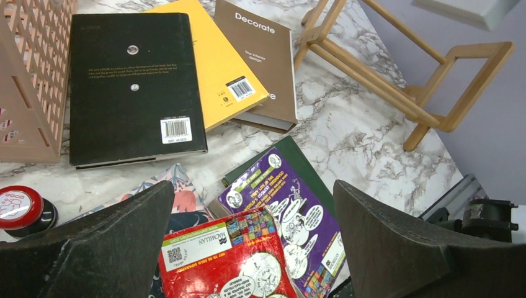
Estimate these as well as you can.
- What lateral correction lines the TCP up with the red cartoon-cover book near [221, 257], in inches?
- That's 1.5 inches to the left.
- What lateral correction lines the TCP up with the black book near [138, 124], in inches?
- That's 5.7 inches to the left.
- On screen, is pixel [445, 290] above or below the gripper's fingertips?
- Pixel [445, 290] appears below the gripper's fingertips in the camera image.
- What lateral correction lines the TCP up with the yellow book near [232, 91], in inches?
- That's 1.5 inches to the left.
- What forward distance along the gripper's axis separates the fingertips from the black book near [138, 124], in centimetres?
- Something like 15.3 centimetres.
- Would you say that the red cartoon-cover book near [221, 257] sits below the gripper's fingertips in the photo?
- Yes.
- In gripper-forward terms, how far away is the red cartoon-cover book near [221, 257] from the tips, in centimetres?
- About 1.3 centimetres along the axis.
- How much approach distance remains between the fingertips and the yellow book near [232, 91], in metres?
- Approximately 0.231 metres.
